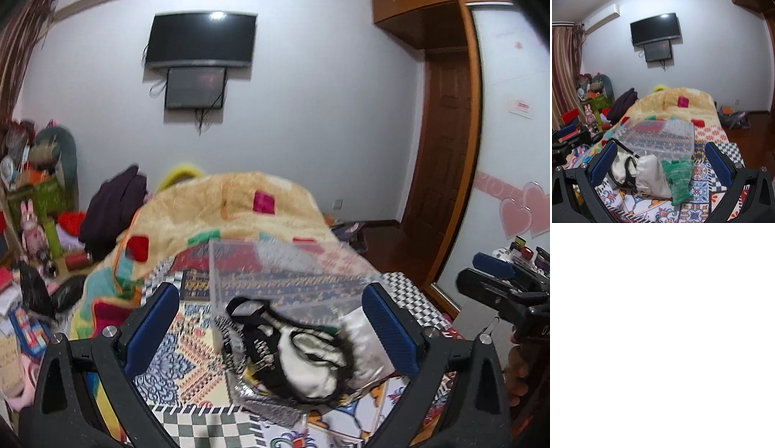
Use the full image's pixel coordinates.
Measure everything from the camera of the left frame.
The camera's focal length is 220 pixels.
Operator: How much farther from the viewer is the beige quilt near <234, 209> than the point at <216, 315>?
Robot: About 21.6 inches
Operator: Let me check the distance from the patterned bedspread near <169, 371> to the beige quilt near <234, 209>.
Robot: About 24.0 inches
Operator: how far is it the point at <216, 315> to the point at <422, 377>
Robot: About 8.0 inches
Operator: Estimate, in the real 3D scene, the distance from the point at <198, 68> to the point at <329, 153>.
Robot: About 46.7 inches
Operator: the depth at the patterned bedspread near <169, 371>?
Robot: About 7.6 inches
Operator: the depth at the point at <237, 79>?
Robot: About 50.3 inches
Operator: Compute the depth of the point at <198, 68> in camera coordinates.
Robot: About 43.6 inches
